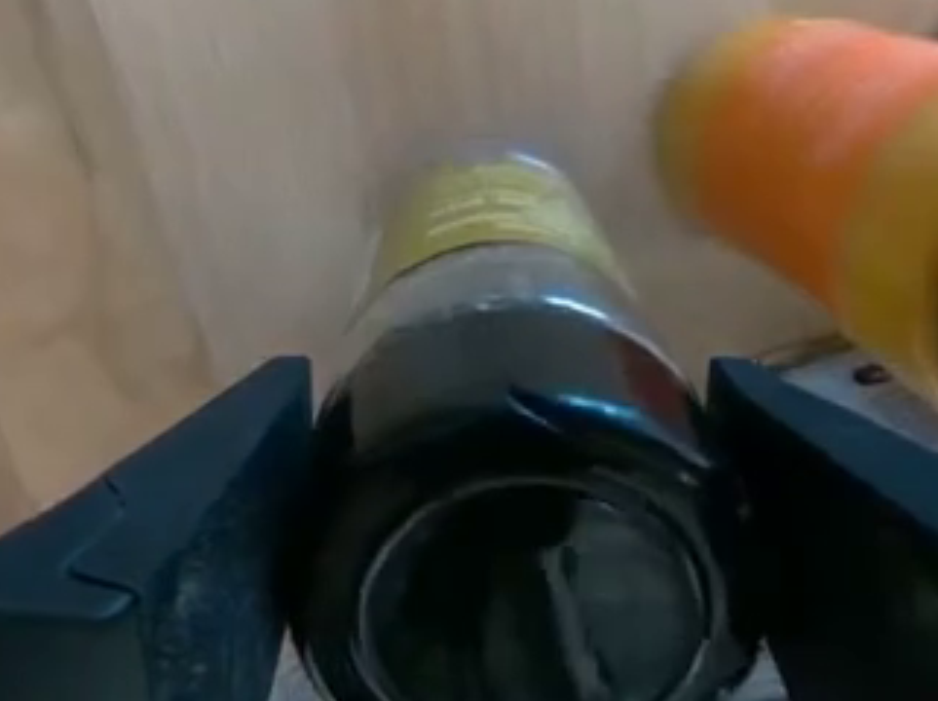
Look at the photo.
<question>Facing the camera, which way do I nudge the spice jar at (509,556) so it gets nearer the orange-labelled jar at (933,202), my right or left?</question>
<answer>Left</answer>
<question>After rotating this photo by 360 degrees, is the spice jar at (509,556) to the left or right of the orange-labelled jar at (933,202)?</question>
<answer>Left</answer>
<question>With a depth crop keeping only points closer than some threshold, which of the orange-labelled jar at (933,202) or the spice jar at (509,556) could be kept while the other is removed?</question>
<answer>The spice jar</answer>
